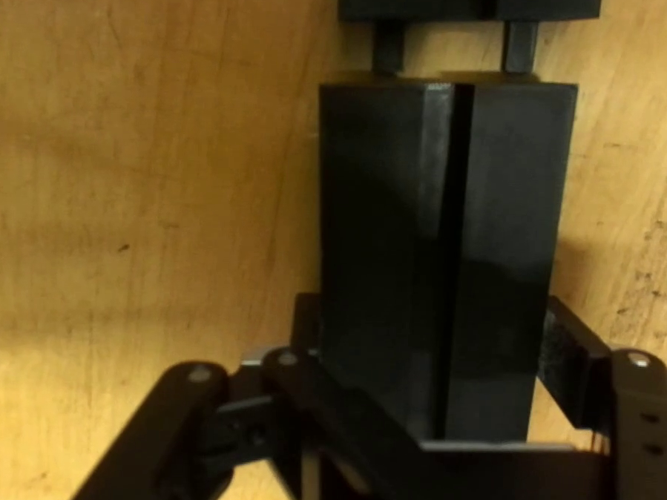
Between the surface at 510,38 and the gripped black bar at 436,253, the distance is 0.058 m.
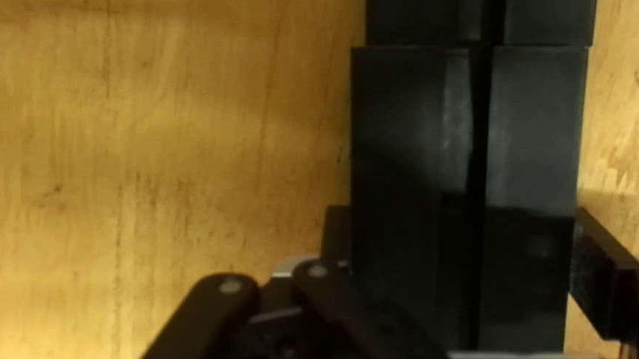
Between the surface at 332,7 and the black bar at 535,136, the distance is 0.070 m.
